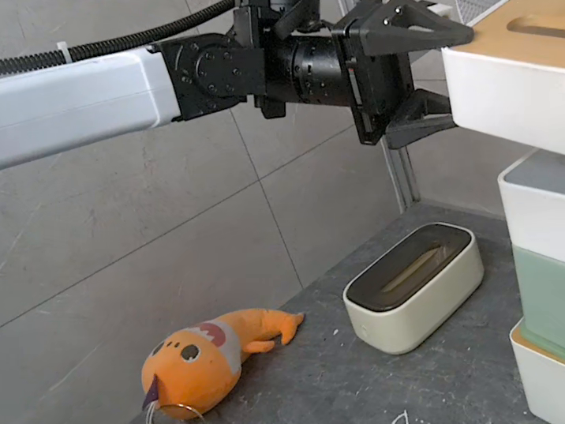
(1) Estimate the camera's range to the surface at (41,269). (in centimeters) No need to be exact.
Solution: Around 81 centimeters.
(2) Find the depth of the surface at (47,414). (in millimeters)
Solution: Around 840 millimeters.
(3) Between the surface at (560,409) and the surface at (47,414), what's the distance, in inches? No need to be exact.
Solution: Around 27 inches.
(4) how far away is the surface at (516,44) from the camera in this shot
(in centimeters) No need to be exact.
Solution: Around 34 centimeters.
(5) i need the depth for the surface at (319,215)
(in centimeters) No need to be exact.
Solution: Around 100 centimeters.
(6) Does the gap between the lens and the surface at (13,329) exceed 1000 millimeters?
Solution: No.
